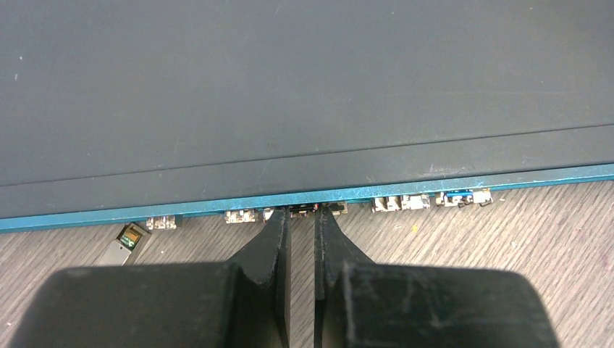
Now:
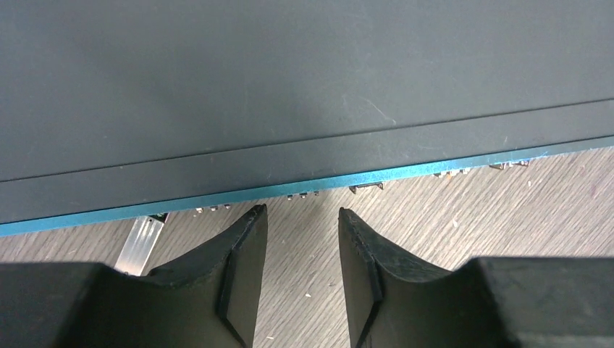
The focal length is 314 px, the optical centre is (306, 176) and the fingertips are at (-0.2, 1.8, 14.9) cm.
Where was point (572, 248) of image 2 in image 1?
[596, 336]
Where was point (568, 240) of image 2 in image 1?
[589, 325]
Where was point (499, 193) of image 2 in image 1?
[478, 253]
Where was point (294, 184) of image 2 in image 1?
[224, 201]
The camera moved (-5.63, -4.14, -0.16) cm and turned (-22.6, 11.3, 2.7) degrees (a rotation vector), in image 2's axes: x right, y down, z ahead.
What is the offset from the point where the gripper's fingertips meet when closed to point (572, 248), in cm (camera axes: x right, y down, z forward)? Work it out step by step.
Match in image 1: (596, 336)
Lens distortion: small
With the camera's turn undone = (596, 336) rotated by (22.6, -11.3, -2.7) degrees = (481, 180)
Disparity in x = 481 - 572 = -91 px
Pixels from centre = 481 - 306 = 175 px
Depth = (focal length * move right - pixels from centre * move ahead) / disparity = (314 * (-5.63) - 175 * (-0.16)) / (-91) = (-1767.82 - (-28)) / (-91) = -1739.82 / (-91) = 19.1 cm
Right of the camera: about 16.4 cm
Down from the camera: about 4.5 cm
Offset = (right, down, depth) - fingertips = (16.4, 4.5, 19.1) - (-0.2, 1.8, 14.9) = (16.6, 2.7, 4.2) cm
Between the fingers? no
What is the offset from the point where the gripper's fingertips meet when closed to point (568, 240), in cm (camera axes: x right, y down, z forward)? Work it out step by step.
Match in image 1: (589, 325)
Lens distortion: small
With the camera's turn undone = (589, 325) rotated by (22.6, -11.3, -2.7) degrees = (478, 172)
Disparity in x = 478 - 568 = -90 px
Pixels from centre = 478 - 306 = 172 px
Depth = (focal length * move right - pixels from centre * move ahead) / disparity = (314 * (-5.63) - 172 * (-0.16)) / (-90) = (-1767.82 - (-27.52)) / (-90) = -1740.3 / (-90) = 19.3 cm
Right of the camera: about 16.4 cm
Down from the camera: about 4.0 cm
Offset = (right, down, depth) - fingertips = (16.4, 4.0, 19.3) - (-0.2, 1.8, 14.9) = (16.6, 2.2, 4.4) cm
Between the fingers? no
